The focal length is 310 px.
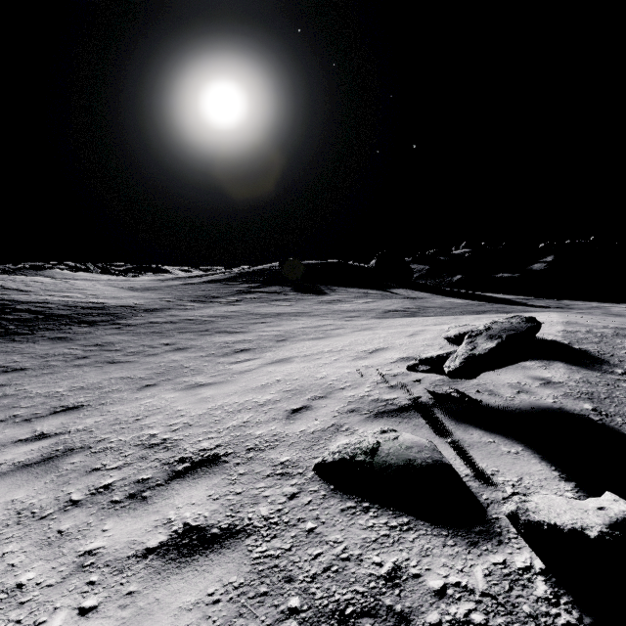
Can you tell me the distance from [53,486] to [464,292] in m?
28.7

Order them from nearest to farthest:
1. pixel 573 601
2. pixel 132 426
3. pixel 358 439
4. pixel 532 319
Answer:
1. pixel 573 601
2. pixel 358 439
3. pixel 532 319
4. pixel 132 426

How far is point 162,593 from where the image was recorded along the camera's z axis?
1794mm

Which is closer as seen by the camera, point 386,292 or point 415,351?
point 415,351

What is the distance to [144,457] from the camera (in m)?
3.52

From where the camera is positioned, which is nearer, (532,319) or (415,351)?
(532,319)

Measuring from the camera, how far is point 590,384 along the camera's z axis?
3.46 m

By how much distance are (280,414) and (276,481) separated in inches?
54.1

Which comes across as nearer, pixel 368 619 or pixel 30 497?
pixel 368 619

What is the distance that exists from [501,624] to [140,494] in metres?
2.79

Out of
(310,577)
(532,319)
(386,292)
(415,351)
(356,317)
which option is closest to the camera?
(310,577)

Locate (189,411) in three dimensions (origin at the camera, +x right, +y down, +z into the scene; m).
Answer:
(-1.87, 1.48, 4.72)

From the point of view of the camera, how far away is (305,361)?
6547mm

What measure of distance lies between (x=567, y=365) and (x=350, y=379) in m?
2.83

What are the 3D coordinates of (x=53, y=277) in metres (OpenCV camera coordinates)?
(-31.24, -4.30, 37.66)

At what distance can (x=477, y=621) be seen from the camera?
1405mm

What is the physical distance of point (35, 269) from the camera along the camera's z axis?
40.9m

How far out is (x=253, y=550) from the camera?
2.00 m

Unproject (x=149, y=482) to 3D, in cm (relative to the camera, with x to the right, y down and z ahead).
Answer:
(-156, 161, 298)

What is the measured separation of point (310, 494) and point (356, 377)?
261 centimetres

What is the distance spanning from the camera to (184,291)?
23812 mm

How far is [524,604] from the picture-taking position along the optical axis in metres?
1.44

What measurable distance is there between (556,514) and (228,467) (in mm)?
2541
